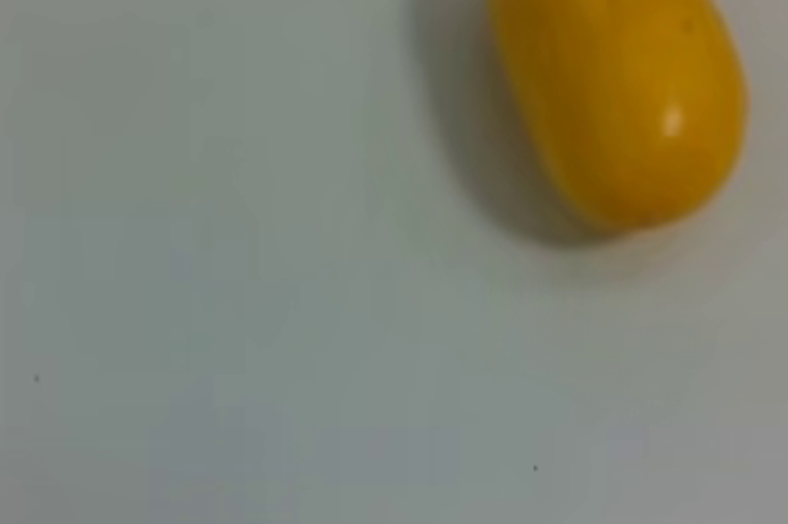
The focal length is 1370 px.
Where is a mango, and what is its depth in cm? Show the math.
Pixel: (621, 62)
Opposite edges: (514, 90), (713, 6)
Apparent size = √((713 - 514)² + (90 - 6)²) = 216 px
True size ≈ 5.7 cm
Distance = focal length · true size / apparent size = 1370 · 5.7 / 216 = 36.2 cm
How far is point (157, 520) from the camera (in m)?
0.35
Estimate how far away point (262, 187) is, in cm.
40.0
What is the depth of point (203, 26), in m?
0.43
